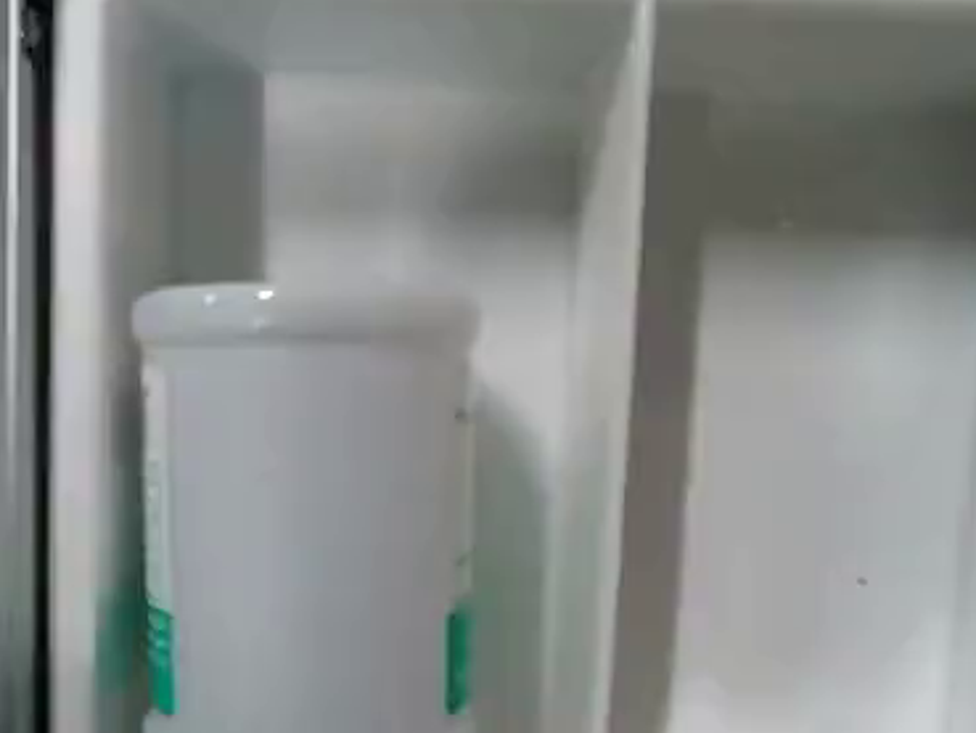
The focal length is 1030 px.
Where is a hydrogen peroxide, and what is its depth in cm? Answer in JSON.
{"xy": [302, 557], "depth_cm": 11.9}
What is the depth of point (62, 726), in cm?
13.2
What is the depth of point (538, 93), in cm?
15.4
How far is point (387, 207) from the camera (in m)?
0.157
